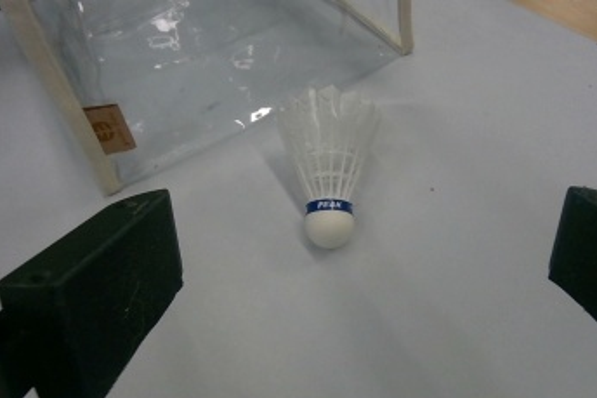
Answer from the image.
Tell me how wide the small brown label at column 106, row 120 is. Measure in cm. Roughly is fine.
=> 2 centimeters
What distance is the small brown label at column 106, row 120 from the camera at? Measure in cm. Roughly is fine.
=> 21 centimeters
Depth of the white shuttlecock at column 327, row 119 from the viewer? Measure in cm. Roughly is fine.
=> 20 centimeters
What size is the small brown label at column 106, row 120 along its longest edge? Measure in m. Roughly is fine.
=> 0.03 meters
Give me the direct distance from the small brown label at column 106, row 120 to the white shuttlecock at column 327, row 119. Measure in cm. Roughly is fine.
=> 12 centimeters
